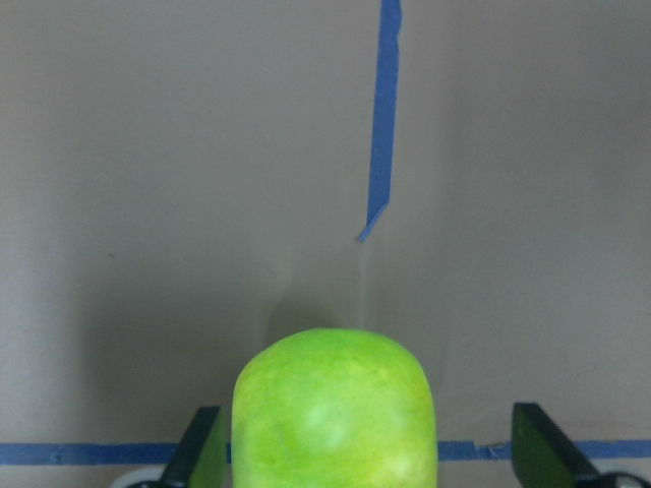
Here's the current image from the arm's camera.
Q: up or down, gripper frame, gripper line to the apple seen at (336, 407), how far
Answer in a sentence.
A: In the eye-in-hand camera, the up/down gap between the gripper's aim and the apple seen at (336, 407) is 0.6 centimeters up.
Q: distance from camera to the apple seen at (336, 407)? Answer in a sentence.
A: Measured from the camera, the apple seen at (336, 407) is 15.3 centimeters away.
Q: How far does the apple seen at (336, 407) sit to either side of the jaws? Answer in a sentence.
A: The lateral move that lines the hand up with the apple seen at (336, 407) is 1.0 centimeters left.
